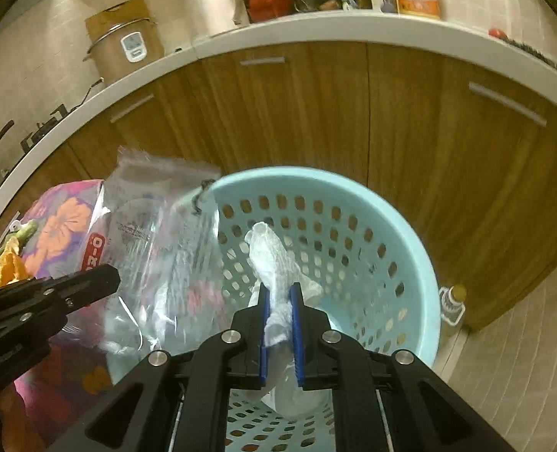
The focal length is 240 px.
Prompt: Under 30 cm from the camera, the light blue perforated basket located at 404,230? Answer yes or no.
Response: Yes.

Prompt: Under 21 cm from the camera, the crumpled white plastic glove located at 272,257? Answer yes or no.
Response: Yes.

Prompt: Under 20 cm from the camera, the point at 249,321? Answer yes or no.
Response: Yes.

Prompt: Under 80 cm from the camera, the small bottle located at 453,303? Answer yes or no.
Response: Yes.

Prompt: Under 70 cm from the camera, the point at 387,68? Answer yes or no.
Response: Yes.

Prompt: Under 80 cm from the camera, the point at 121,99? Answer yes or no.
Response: Yes.

